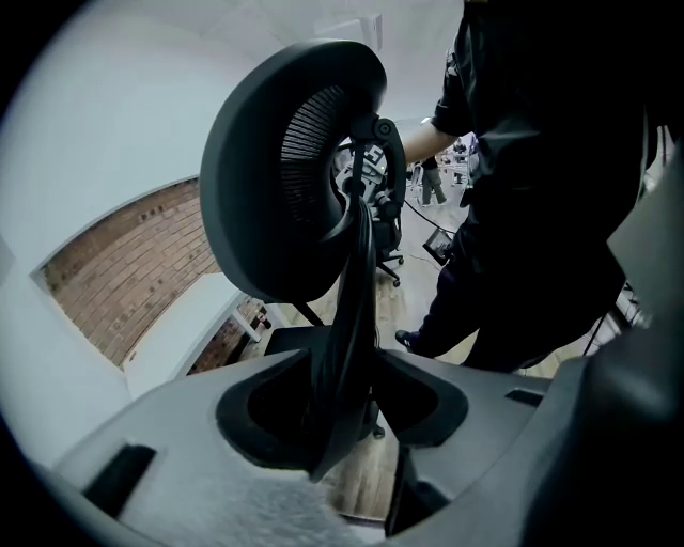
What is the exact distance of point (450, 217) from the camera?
234.3cm

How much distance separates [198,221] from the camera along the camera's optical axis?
1.00 metres

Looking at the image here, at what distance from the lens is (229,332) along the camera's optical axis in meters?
1.20

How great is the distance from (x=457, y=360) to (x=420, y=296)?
0.60 metres

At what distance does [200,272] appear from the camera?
1015mm

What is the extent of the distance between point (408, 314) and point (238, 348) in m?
1.52

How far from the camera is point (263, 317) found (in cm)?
142.8

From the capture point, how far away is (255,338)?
1322 millimetres

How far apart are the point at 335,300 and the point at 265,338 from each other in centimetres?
75.9

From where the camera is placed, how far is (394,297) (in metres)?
1.40

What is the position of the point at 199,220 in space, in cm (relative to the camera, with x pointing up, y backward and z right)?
(40.4, -100.9, -114.5)

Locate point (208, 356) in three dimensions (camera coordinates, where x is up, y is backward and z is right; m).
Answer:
(-0.680, -0.977, -1.062)

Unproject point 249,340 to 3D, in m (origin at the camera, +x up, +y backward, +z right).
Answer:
(-0.670, -1.363, -0.898)

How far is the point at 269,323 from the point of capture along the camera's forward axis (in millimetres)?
1465

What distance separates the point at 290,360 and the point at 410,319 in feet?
4.21

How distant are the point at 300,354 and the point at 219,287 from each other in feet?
2.99

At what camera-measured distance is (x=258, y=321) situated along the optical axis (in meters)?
1.48
